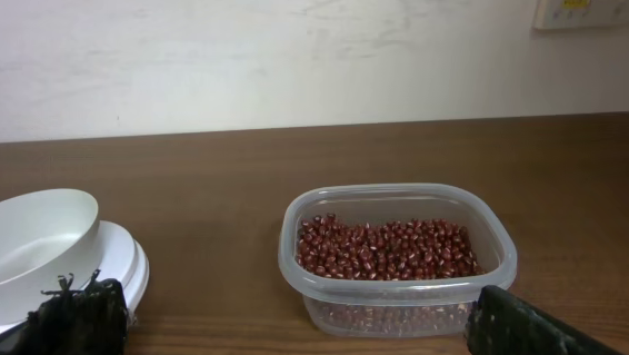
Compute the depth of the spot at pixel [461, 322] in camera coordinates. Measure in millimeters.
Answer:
Its depth is about 256 mm.
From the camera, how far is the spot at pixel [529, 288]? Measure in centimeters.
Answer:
The spot at pixel [529, 288] sits about 30.9 cm away.
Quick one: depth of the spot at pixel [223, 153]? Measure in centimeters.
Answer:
About 55.8 cm.
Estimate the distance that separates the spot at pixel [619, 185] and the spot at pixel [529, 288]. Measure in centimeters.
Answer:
23.3 cm
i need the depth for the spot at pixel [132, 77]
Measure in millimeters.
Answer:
Roughly 585 mm.
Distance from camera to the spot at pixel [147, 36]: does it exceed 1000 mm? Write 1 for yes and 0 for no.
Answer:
0
